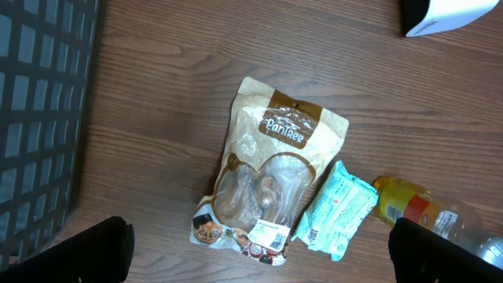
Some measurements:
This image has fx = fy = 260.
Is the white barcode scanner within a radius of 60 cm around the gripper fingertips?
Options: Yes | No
Yes

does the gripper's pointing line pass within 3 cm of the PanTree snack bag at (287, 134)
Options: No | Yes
No

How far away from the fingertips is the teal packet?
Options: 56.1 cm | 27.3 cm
27.3 cm

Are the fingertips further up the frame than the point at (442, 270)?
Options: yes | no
yes

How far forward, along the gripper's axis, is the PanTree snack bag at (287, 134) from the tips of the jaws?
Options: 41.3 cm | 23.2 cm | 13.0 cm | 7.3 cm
23.2 cm

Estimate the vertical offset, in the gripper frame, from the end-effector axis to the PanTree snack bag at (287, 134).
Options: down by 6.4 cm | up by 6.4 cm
down by 6.4 cm

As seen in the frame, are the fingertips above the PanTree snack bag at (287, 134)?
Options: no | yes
no

